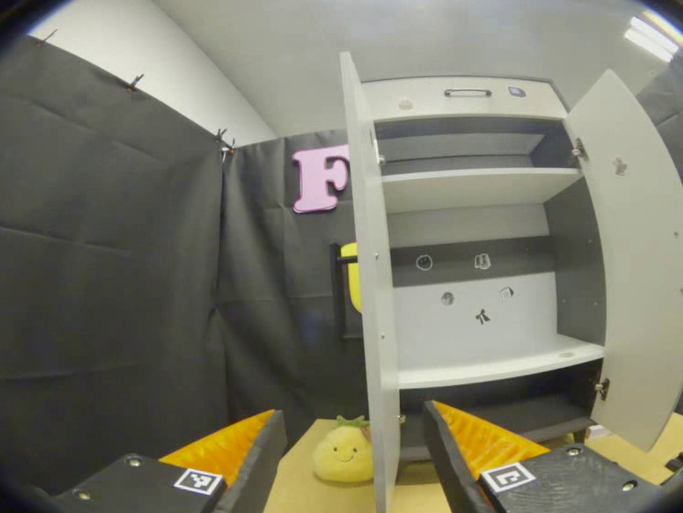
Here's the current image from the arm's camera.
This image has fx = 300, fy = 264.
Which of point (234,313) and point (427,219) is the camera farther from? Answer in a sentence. Point (234,313) is more distant.
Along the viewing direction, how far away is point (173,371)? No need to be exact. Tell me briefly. 28 in from the camera.
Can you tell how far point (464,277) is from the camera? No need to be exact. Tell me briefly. About 22 in.
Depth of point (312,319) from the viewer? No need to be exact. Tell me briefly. Looks like 31 in.
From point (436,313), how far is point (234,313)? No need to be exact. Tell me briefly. Looks like 22 in.
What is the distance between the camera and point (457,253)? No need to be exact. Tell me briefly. About 22 in from the camera.
